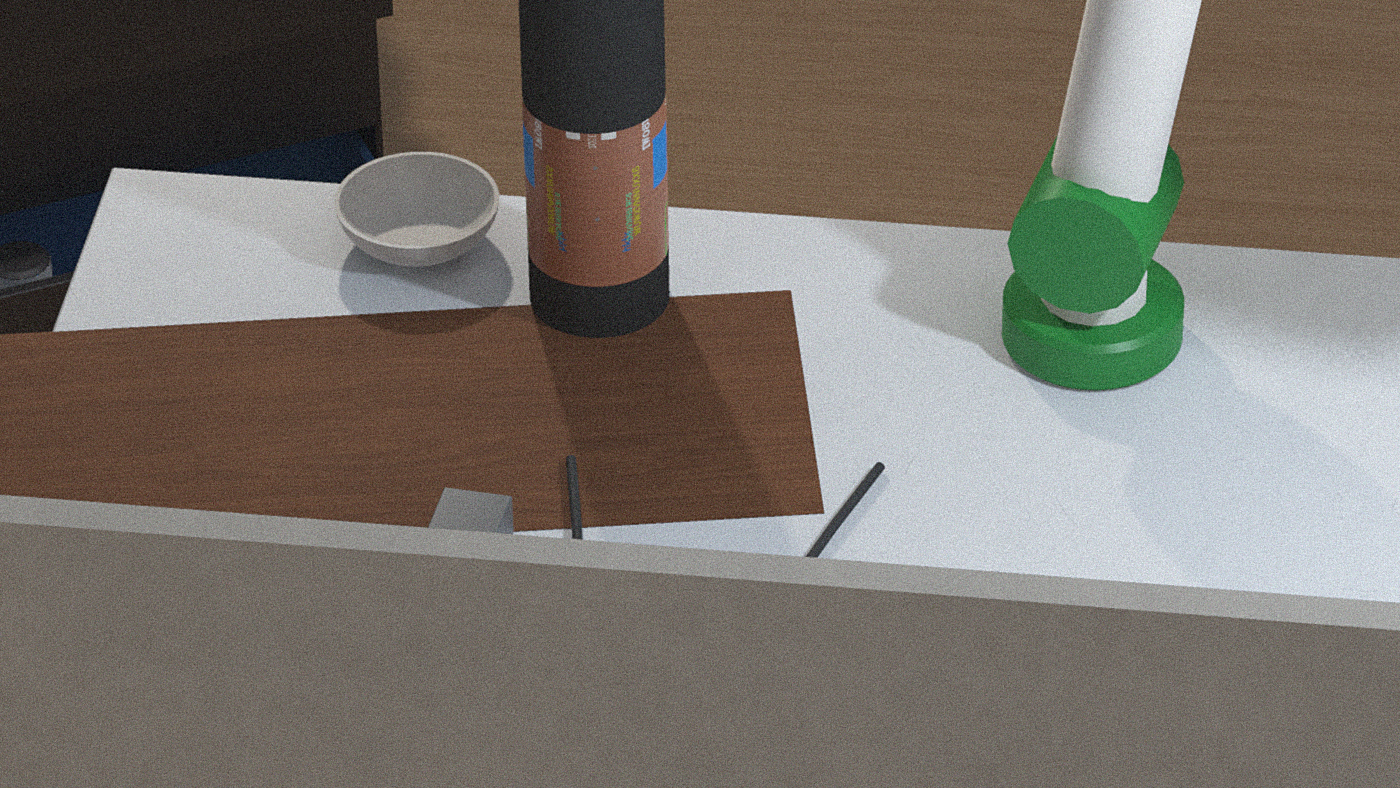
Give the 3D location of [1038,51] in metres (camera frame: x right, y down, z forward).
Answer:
(0.311, -0.315, 5.498)

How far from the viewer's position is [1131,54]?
11.581 feet

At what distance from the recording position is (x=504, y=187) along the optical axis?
533.9 centimetres

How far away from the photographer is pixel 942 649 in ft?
9.17

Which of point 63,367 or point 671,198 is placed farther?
point 671,198

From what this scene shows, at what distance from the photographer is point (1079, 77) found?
356.6cm

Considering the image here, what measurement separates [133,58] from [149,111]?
0.405ft

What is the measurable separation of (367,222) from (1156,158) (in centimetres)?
52.9

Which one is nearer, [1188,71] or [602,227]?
[602,227]

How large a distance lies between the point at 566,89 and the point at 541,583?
2.764 feet

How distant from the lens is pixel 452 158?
12.508ft

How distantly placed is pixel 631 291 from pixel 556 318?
0.172 feet

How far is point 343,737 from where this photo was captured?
288.1cm

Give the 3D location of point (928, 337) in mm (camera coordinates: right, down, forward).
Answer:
(142, -35, 3711)

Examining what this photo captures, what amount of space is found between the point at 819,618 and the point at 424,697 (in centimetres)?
20.2

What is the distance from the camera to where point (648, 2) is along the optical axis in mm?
3585

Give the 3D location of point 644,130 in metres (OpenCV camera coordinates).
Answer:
(-0.034, -0.160, 3.633)

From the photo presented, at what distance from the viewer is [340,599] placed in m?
2.83

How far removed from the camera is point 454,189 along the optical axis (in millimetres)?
3816

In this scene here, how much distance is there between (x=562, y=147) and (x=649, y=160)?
0.06 m
